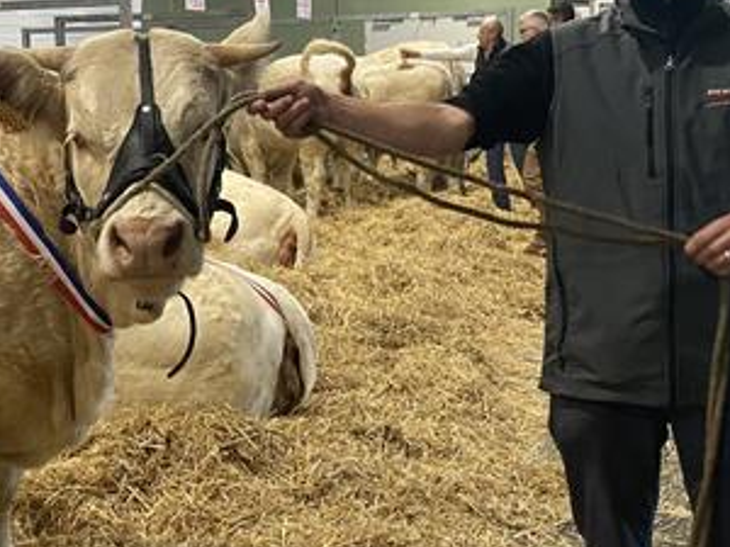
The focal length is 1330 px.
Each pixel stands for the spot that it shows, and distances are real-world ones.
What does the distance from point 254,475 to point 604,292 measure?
6.83ft

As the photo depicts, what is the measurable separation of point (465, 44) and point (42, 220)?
47.0 ft

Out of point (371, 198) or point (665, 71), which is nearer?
point (665, 71)

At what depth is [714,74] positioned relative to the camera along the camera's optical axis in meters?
2.45

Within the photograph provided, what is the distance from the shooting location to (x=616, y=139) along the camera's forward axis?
250 cm

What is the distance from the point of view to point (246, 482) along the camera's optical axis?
420 cm

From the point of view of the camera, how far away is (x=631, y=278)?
8.10ft

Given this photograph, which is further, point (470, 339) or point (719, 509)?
point (470, 339)

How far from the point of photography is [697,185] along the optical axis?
245 cm

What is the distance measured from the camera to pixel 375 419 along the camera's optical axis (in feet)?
16.8

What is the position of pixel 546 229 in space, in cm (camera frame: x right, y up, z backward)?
(33, 8, -251)

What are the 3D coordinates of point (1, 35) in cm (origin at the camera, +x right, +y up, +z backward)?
(-538, 355, -1916)

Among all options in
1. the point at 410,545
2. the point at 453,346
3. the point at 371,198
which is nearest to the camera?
the point at 410,545

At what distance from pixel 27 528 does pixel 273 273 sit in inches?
153

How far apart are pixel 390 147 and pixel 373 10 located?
16.6 metres

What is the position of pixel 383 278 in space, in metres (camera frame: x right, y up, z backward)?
(0.09, -0.03, -7.78)

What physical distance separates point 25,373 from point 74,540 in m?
0.92

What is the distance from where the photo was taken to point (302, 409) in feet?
17.0

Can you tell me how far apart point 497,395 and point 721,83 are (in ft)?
11.1

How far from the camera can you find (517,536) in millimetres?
4122

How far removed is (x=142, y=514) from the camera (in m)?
3.82

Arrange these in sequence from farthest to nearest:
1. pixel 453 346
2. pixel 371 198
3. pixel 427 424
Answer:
pixel 371 198
pixel 453 346
pixel 427 424

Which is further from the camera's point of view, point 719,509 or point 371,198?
point 371,198
